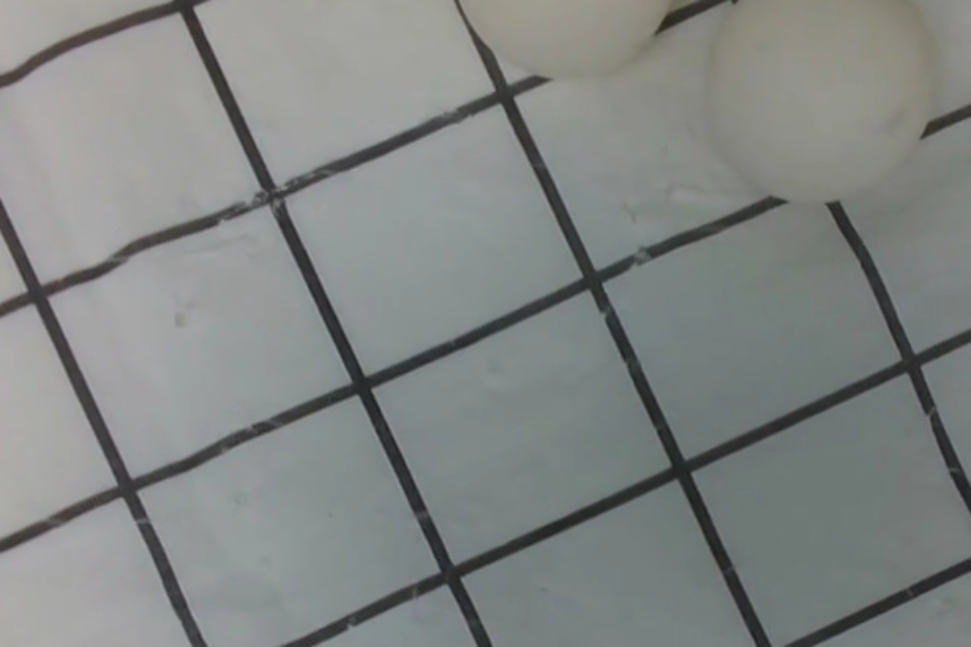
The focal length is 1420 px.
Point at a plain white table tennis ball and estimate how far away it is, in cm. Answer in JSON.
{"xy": [824, 44], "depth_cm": 23.8}
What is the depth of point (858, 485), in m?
0.266
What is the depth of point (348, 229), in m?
0.264
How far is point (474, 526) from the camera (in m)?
0.262
